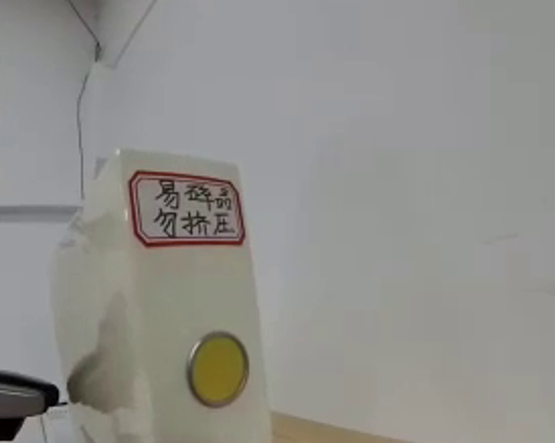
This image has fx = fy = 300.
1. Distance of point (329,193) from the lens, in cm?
Estimated at 58.5 cm.
